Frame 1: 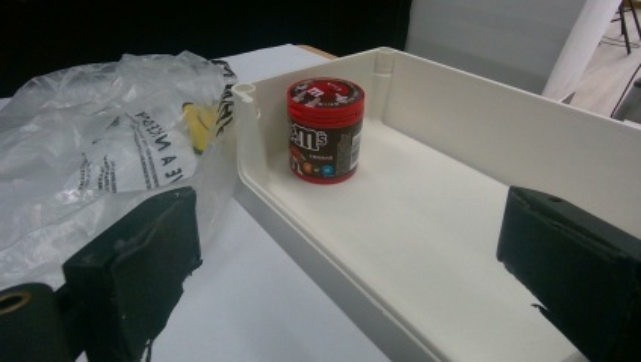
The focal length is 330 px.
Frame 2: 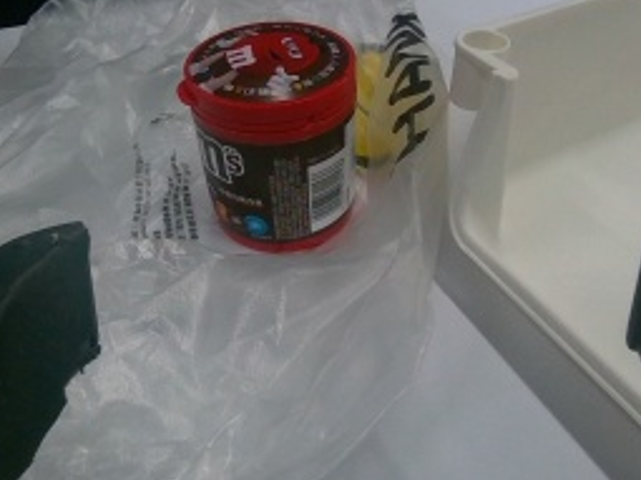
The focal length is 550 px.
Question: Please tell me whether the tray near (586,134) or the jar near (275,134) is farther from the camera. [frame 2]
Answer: The tray.

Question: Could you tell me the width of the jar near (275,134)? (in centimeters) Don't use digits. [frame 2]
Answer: Six centimetres.

